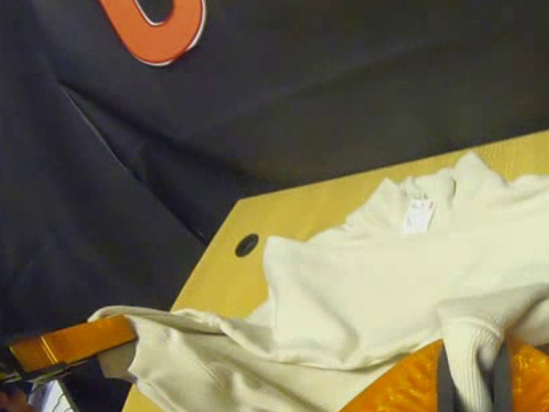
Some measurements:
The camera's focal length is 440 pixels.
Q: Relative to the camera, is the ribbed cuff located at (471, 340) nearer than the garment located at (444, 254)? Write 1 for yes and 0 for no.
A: 1
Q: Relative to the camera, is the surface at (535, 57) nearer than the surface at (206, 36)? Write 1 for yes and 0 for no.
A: 1
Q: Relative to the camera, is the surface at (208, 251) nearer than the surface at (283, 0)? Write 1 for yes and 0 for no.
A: 0
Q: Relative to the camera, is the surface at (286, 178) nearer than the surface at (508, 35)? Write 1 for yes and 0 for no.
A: 0
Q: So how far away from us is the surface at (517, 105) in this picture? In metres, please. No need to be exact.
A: 0.47
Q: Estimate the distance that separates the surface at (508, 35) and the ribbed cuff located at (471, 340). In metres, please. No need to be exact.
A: 0.44
